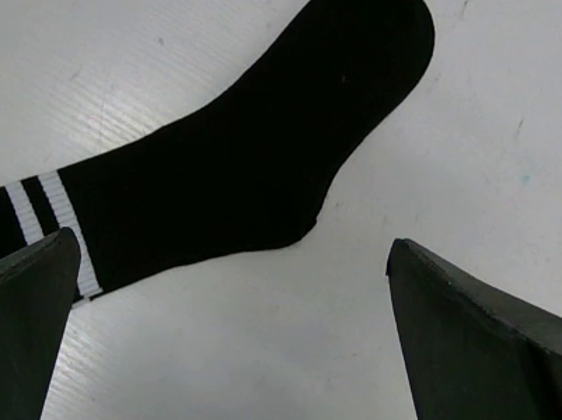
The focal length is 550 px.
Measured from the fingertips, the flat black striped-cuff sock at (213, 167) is 162 millimeters away.
